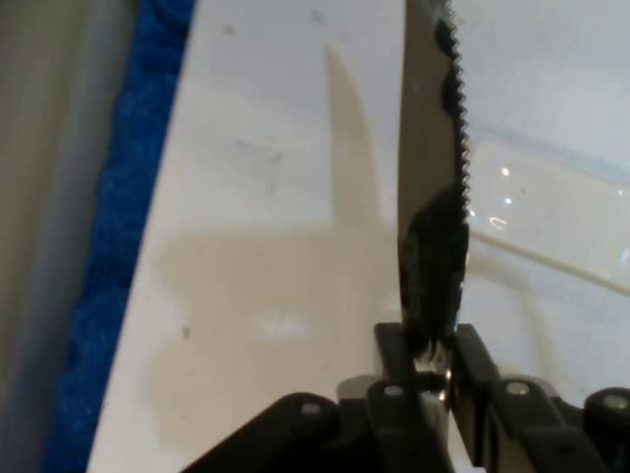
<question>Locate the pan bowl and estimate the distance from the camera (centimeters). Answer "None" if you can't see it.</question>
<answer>None</answer>
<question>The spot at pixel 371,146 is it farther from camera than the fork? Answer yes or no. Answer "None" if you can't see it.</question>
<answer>None</answer>
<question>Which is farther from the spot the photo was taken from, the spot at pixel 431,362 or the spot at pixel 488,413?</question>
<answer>The spot at pixel 431,362 is the farther one.</answer>
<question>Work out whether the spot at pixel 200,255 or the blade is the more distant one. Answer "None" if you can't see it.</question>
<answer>It's the spot at pixel 200,255.</answer>
